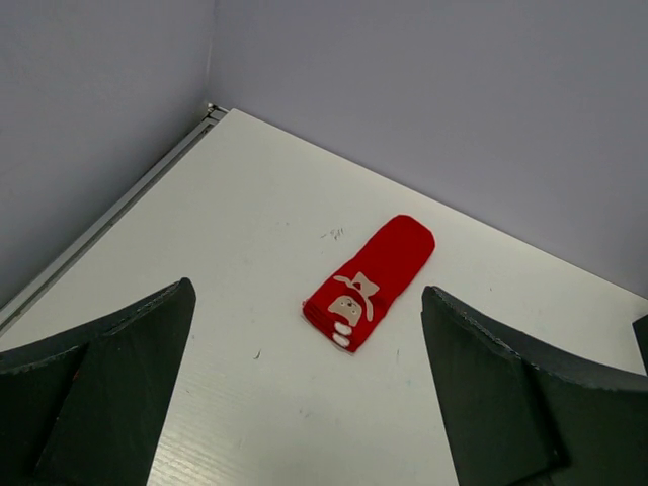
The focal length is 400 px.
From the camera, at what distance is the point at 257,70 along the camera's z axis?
627 millimetres

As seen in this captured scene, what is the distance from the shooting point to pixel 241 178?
582mm

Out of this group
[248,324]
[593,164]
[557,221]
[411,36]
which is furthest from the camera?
[557,221]

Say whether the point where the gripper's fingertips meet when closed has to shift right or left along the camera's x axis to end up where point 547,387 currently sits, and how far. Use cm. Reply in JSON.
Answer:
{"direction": "right", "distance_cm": 4.4}

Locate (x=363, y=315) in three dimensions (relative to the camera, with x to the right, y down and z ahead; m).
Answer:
(0.050, 0.085, 0.483)

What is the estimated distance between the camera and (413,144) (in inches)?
24.80

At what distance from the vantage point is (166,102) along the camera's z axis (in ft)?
1.834

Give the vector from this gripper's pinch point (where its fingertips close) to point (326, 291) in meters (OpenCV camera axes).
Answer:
(0.011, 0.038, 0.341)

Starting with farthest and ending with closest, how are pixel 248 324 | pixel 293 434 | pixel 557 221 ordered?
pixel 557 221
pixel 248 324
pixel 293 434

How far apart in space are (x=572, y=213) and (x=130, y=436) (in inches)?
27.46

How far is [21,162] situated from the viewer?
0.357m

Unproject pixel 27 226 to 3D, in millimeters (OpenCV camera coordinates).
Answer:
(-299, -20, 397)

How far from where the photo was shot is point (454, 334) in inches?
4.46

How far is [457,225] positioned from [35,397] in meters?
0.654

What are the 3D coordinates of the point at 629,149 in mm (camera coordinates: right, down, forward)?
(421, -132, 538)

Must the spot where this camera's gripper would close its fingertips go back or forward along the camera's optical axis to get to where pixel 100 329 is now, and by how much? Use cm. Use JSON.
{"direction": "back", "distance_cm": 5.4}

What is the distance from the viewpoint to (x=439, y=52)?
1.732 ft

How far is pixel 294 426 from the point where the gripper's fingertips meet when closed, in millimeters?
289

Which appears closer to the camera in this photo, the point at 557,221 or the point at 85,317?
the point at 85,317

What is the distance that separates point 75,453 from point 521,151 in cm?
63.9

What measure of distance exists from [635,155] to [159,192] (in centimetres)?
65.0

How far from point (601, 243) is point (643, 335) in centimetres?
15.4

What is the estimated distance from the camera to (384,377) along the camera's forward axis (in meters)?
0.449

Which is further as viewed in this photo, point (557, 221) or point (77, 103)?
point (557, 221)

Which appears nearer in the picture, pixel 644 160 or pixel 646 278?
pixel 644 160

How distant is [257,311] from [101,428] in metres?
0.371

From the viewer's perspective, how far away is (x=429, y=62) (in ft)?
1.774
